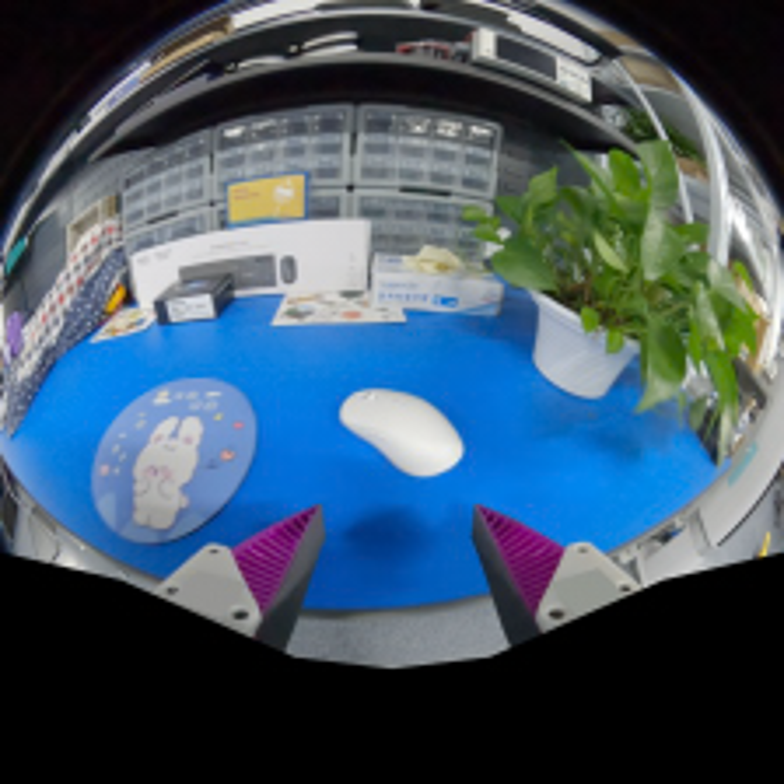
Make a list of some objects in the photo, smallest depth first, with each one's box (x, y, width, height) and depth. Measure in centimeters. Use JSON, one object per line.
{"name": "round bunny mouse pad", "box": [91, 378, 165, 164], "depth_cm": 23.5}
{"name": "white computer mouse", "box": [340, 388, 126, 88], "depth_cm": 24.8}
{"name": "yellow card", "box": [228, 175, 80, 49], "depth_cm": 41.7}
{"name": "small black box", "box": [154, 273, 80, 53], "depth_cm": 42.4}
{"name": "white tissue box", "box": [371, 256, 133, 59], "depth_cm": 48.2}
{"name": "white keyboard box", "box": [130, 220, 241, 88], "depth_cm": 49.7}
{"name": "printed paper card", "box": [273, 290, 133, 36], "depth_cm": 49.7}

